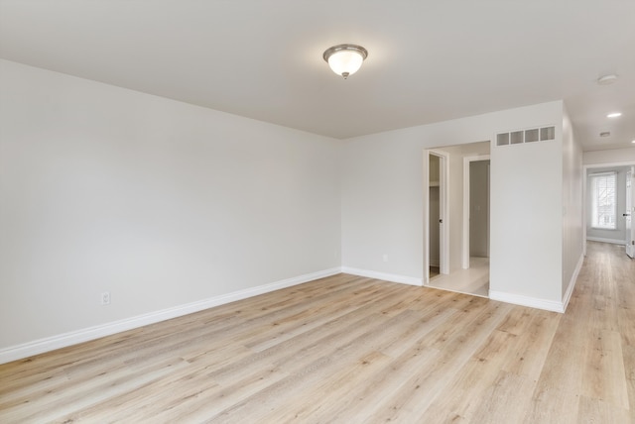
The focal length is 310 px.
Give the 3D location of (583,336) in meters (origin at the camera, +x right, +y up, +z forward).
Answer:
(2.56, -1.20, 2.97)

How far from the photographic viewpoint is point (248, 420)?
1.86 m

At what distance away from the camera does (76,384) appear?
88.7 inches

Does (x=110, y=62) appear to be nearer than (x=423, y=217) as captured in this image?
Yes

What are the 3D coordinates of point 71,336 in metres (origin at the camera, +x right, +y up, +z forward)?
(-2.29, -1.16, 2.88)

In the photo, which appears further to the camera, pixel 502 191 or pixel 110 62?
pixel 502 191

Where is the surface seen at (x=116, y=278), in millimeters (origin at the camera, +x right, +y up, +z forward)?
(-2041, -680, 3143)

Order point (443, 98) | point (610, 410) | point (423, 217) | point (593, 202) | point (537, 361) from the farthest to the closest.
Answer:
point (593, 202), point (423, 217), point (443, 98), point (537, 361), point (610, 410)

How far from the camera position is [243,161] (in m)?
4.26

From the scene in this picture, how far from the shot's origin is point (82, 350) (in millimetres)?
2785

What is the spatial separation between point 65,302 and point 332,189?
406cm

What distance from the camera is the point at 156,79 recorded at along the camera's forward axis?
298cm

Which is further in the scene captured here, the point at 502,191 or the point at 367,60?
the point at 502,191

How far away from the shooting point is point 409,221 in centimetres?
494

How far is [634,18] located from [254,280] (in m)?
4.43

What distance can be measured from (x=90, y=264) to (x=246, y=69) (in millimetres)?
2374

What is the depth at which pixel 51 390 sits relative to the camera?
219cm

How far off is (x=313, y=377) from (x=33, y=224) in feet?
8.92

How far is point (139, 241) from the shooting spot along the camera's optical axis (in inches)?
130

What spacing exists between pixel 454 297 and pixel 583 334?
1.42 m

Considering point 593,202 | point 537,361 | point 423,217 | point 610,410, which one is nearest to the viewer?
point 610,410

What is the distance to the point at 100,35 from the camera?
221 centimetres

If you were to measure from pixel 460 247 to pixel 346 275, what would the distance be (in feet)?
7.84
